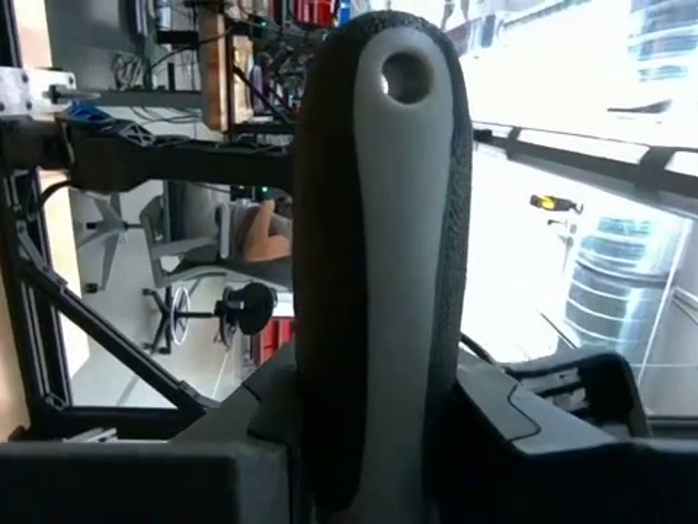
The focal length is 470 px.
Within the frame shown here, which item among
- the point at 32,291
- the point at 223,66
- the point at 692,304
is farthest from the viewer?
the point at 692,304

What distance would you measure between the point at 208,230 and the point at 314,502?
8.461ft

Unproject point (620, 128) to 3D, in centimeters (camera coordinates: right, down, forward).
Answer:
(136.4, -67.1, 243.0)

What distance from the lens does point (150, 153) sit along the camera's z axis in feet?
1.63

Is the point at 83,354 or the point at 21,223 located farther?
the point at 83,354

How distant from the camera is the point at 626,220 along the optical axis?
238.7 centimetres

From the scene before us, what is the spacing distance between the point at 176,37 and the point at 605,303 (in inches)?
117.64

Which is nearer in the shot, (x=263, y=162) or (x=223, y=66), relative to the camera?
(x=263, y=162)

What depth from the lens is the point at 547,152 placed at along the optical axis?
241.2 centimetres

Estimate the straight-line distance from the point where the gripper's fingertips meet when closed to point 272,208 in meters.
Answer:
2.44

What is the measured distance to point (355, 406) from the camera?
7.1 cm

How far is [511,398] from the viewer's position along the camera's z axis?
71 millimetres

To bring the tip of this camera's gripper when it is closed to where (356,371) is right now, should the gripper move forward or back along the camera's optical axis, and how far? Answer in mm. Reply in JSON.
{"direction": "back", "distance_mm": 40}

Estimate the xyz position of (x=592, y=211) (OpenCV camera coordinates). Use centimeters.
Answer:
(129.5, -26.7, 256.5)

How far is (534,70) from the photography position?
320.3 centimetres

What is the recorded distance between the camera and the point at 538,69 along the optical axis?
314.7 centimetres

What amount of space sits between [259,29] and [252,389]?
2.09 meters

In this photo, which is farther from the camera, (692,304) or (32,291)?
(692,304)

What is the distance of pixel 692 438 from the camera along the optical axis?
2.258 feet

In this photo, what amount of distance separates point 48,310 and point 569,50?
3102mm

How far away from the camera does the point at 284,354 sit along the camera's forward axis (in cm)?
8.7

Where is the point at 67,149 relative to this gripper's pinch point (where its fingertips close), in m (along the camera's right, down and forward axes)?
(-0.313, -0.143, 0.389)

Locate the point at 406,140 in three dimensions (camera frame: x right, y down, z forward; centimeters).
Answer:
(0.8, -1.6, 6.3)

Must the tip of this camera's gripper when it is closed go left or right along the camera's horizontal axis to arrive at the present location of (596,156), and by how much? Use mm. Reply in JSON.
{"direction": "right", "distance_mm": 1022}

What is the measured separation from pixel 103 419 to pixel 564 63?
10.240ft

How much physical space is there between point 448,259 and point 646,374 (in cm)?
293.7

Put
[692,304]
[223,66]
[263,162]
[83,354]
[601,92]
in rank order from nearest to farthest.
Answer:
[263,162]
[83,354]
[223,66]
[692,304]
[601,92]
